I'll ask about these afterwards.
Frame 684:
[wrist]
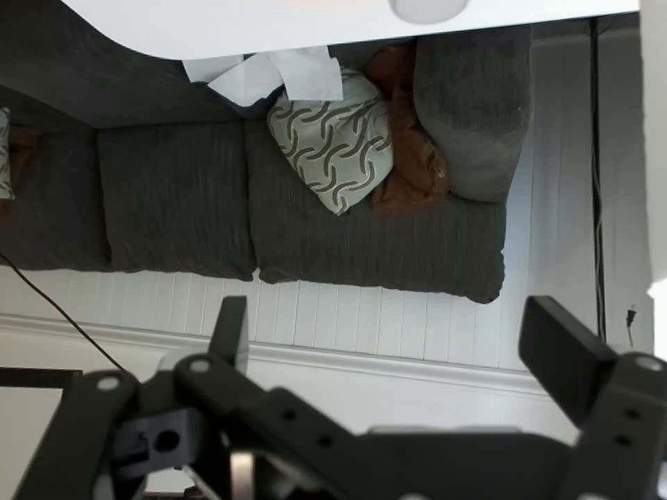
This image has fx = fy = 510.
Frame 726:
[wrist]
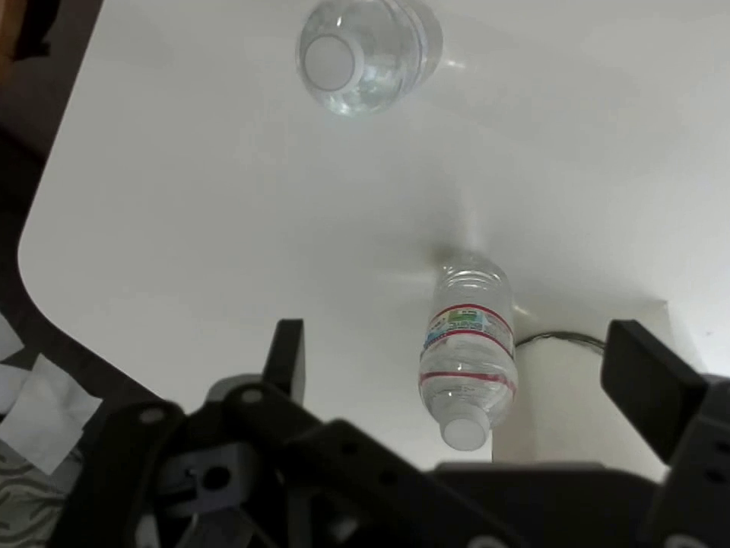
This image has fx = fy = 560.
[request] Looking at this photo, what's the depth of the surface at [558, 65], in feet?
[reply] 1.3 feet
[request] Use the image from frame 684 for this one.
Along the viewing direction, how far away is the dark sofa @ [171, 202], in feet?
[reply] 5.7 feet
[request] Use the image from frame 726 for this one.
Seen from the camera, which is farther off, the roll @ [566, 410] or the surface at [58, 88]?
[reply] The surface at [58, 88]
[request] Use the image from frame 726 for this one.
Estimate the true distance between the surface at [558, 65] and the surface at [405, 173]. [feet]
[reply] 0.5 feet
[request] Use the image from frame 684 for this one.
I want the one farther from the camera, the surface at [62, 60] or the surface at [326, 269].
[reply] The surface at [326, 269]
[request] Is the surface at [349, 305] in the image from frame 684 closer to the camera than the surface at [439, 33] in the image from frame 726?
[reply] Nope
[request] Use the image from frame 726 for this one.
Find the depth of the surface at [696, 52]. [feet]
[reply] 1.3 feet
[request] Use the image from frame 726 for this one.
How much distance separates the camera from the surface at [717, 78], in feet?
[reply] 1.3 feet
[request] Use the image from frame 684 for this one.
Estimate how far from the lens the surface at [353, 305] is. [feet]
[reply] 6.1 feet
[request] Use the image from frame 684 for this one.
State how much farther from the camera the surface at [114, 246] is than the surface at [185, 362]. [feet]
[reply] 5.8 feet
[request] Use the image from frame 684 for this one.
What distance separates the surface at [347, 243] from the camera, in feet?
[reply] 5.3 feet
